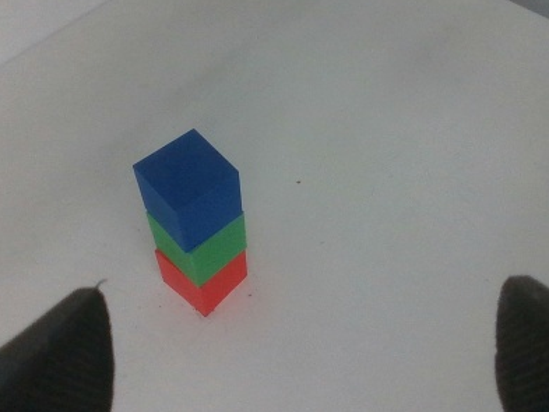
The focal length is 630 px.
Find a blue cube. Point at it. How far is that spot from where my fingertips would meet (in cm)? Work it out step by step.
Where the fingertips would meet: pixel (308, 322), depth ≈ 11.9 cm
Blue cube: pixel (187, 179), depth ≈ 41.6 cm
Ahead = object depth − fingertip depth = 41.6 − 11.9 = 29.7 cm
Right of the fingertips ≈ -7.0 cm
Down from the fingertips ≈ -2.3 cm
Distance = √(ahead² + right² + down²) = √(29.7² + (-7.0)² + (-2.3)²) = 30.6 cm
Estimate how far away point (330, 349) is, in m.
0.492
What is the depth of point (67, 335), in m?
0.097
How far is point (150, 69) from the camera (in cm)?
67.9
